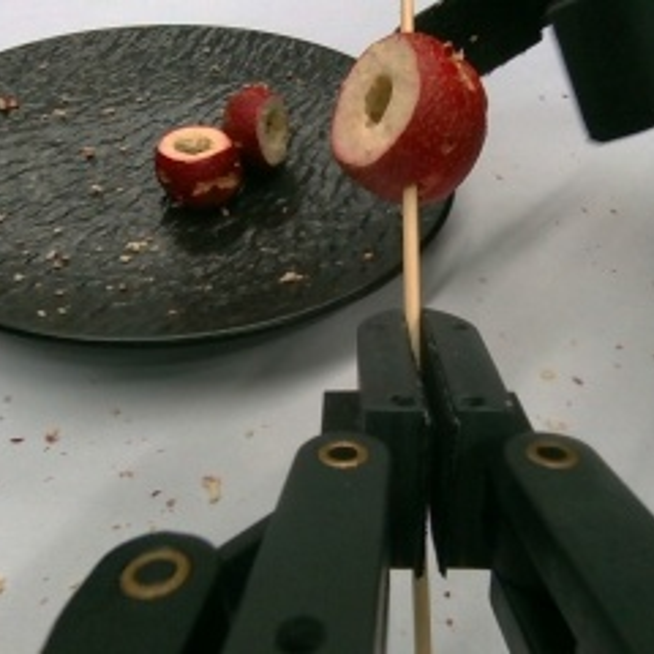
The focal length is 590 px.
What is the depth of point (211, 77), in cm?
27.4
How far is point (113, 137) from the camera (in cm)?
24.0
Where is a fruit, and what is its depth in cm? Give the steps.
Location: (410, 123)
Edges: (384, 198), (437, 40)
Apparent size = sqrt((437 - 384)**2 + (198 - 40)**2) = 167 px
Actual size ~ 2.8 cm
Depth = focal length * actual size / apparent size = 590 * 2.8 / 167 = 9.9 cm
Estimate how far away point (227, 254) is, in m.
0.198
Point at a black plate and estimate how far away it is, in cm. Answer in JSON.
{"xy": [28, 232], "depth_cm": 19.3}
